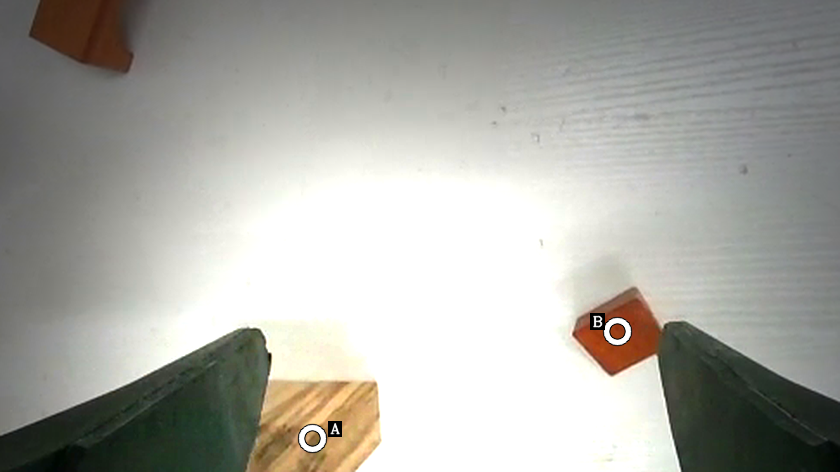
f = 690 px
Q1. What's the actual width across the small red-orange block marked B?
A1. 1.2 inches.

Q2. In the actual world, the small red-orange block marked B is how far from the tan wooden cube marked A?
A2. 4.9 inches.

